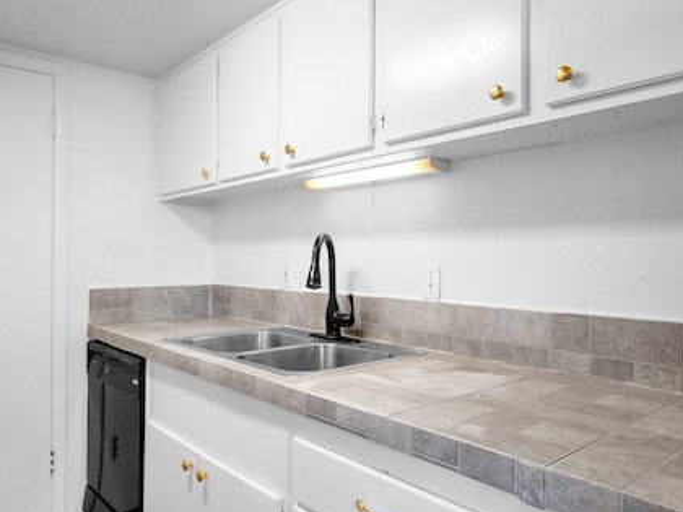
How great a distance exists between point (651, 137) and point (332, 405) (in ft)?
3.25

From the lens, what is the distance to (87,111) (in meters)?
2.44

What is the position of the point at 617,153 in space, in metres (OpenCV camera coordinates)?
(0.70, -0.26, 1.33)

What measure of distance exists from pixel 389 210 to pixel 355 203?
181 mm

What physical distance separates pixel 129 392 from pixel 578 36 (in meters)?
1.87

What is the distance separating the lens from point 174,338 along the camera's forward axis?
6.36 feet

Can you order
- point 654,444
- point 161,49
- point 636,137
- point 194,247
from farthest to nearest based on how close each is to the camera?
point 194,247
point 161,49
point 636,137
point 654,444

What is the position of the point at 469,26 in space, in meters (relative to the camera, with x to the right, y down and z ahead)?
(0.31, -0.55, 1.25)

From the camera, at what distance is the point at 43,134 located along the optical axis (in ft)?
7.54

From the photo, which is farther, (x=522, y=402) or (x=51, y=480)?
(x=51, y=480)

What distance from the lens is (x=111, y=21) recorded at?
2.01m

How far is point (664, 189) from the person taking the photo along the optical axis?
1253mm

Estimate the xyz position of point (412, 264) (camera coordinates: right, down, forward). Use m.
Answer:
(0.24, 0.03, 1.81)

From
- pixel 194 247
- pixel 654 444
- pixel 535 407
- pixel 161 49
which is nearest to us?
pixel 654 444

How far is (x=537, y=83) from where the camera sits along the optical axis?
1145 mm

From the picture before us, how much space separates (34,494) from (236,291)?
1266 mm

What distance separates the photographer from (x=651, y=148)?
127 centimetres

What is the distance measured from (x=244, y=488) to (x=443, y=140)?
1.06 m

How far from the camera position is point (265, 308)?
243 centimetres

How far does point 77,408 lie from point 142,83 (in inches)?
64.5

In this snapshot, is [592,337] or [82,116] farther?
[82,116]

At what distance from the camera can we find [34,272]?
2.27 meters
